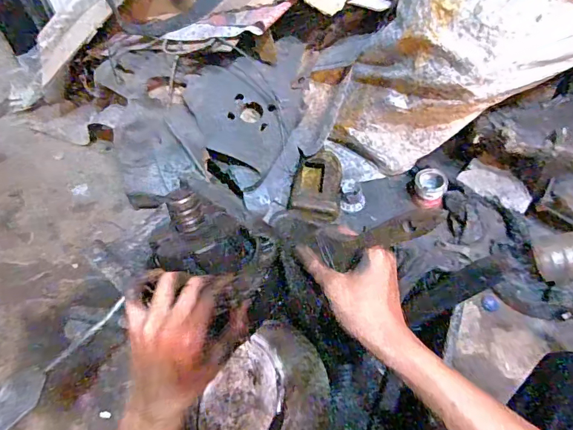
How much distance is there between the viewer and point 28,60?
1.45 meters

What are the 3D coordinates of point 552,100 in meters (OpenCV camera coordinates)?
(0.531, -0.229, 0.833)

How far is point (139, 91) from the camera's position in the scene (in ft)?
3.22

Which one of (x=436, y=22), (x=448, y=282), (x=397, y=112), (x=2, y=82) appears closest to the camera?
(x=448, y=282)

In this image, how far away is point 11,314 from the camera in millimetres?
926

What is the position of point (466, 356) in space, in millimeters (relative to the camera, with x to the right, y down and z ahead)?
(334, 259, 817)

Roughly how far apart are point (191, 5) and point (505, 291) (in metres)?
0.98

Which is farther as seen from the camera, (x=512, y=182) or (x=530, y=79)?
(x=512, y=182)

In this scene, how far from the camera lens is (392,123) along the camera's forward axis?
3.136 ft

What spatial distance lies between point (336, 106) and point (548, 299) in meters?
0.61

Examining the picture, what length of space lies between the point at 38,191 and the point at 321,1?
878 millimetres

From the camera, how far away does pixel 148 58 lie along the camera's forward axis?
100.0 cm

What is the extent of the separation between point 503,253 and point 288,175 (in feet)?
1.70

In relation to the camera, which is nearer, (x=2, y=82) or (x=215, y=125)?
(x=215, y=125)

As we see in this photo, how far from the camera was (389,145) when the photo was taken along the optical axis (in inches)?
39.89

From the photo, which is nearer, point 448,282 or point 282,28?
point 448,282

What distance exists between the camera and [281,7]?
84.9 cm

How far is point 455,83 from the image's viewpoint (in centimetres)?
73.3

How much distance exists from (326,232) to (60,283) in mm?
781

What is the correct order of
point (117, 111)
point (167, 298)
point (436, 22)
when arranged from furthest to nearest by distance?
1. point (117, 111)
2. point (436, 22)
3. point (167, 298)

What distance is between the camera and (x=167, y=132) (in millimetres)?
967

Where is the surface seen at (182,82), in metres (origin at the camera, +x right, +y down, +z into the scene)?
(-0.242, -0.309, 0.961)

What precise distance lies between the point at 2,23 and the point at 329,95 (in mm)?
1211
